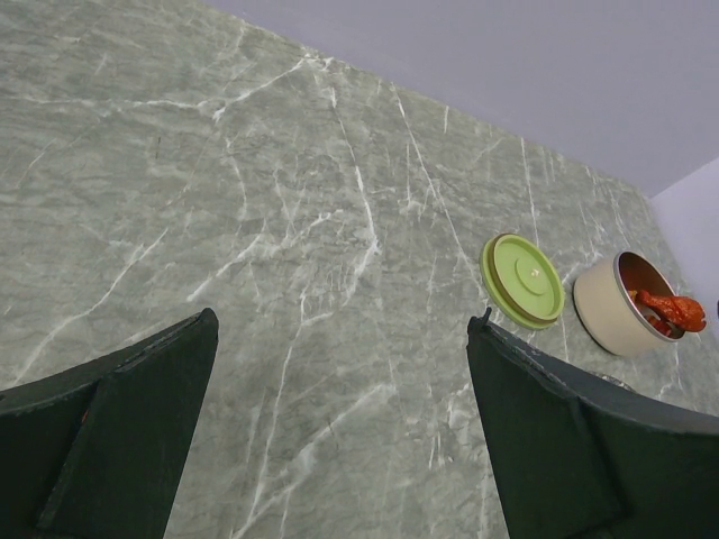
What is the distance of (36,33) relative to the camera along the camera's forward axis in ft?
1.10

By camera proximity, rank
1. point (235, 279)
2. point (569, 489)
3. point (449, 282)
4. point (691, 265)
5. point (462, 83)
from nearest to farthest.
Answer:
point (569, 489) < point (235, 279) < point (449, 282) < point (462, 83) < point (691, 265)

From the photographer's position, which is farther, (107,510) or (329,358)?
(329,358)

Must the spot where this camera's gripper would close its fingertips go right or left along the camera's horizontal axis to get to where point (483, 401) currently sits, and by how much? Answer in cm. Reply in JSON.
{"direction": "right", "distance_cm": 4.3}

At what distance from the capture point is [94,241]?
284 millimetres

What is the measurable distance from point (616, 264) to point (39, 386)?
53.9 cm

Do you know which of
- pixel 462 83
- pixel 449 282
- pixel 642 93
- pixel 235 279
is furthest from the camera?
pixel 642 93

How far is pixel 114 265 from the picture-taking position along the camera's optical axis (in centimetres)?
28.3

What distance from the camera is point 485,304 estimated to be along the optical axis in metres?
0.45

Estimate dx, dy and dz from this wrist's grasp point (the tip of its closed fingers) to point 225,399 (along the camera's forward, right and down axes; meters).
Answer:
(0.129, -0.078, 0.063)

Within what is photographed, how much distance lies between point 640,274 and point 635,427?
567 mm

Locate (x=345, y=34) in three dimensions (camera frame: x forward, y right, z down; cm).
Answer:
(50.3, -1.4, -27.5)

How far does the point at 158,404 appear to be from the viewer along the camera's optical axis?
10.8 centimetres

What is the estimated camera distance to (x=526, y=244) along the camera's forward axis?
0.51 meters

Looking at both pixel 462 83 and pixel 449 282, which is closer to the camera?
pixel 449 282

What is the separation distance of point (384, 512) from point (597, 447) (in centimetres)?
26.5

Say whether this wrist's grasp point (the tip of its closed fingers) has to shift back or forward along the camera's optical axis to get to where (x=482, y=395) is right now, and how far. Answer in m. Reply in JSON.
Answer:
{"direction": "back", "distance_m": 0.018}

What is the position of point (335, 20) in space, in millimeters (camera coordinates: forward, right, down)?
(490, -25, -283)

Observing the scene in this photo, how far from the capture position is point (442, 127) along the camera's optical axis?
22.35 inches

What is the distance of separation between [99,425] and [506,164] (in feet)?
2.00

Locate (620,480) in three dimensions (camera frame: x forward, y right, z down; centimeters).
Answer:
(6.2, 3.7, 3.0)

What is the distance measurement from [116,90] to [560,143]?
632mm

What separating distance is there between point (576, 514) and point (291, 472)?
0.767ft

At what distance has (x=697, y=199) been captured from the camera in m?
0.79

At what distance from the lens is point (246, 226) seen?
34.8cm

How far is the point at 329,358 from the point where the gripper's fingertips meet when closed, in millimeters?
187

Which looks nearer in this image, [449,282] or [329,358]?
[329,358]
